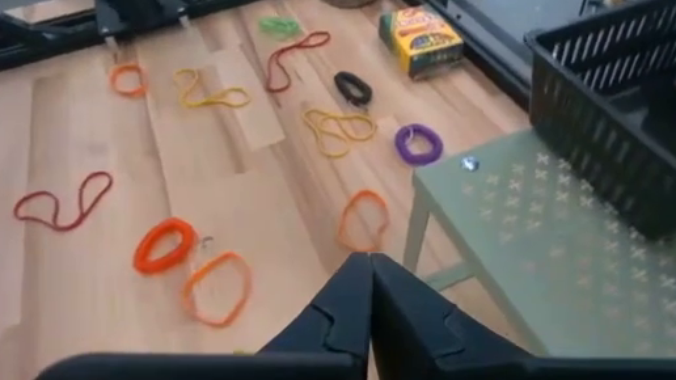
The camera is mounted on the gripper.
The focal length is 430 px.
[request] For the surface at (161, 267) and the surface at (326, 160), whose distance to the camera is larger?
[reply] the surface at (326, 160)
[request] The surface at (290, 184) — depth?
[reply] ~424 mm
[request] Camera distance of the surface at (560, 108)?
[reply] ~201 mm
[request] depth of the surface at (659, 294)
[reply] ~176 mm
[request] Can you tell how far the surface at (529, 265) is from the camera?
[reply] ~188 mm
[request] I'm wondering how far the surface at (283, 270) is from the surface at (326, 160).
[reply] ~131 mm
